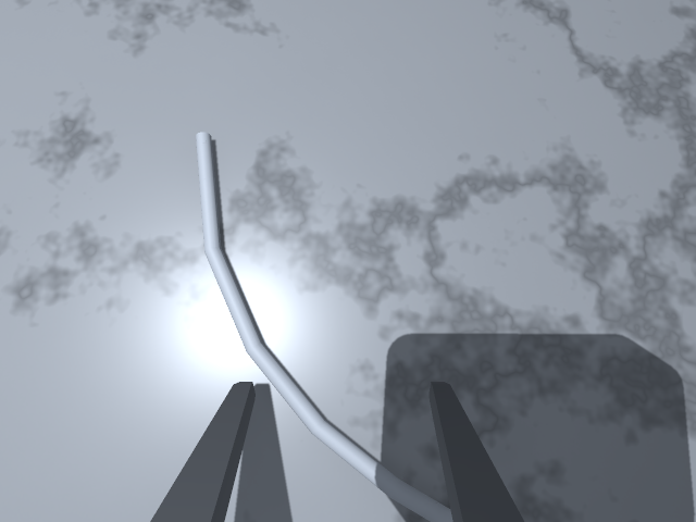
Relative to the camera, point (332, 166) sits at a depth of 0.140 meters.
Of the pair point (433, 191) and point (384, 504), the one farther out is point (433, 191).
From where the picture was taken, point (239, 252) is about 0.132 meters away.
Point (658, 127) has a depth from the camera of 0.147 meters.
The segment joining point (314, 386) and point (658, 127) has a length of 0.164 meters.
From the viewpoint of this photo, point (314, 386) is 0.121 meters away.
